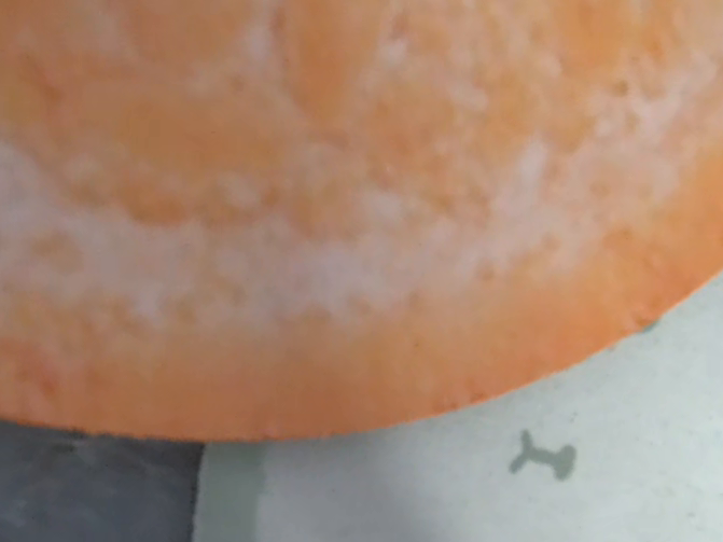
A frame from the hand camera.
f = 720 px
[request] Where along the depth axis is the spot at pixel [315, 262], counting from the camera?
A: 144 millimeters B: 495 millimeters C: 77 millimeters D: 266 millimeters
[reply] C
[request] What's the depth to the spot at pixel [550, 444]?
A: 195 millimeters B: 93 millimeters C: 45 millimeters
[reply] B
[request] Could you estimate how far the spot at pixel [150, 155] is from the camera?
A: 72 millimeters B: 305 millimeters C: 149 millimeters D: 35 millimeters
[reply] A
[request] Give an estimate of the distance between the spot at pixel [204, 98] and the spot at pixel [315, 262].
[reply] 18 millimeters
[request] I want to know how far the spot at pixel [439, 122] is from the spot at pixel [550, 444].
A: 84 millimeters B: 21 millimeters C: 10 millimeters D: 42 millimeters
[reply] D
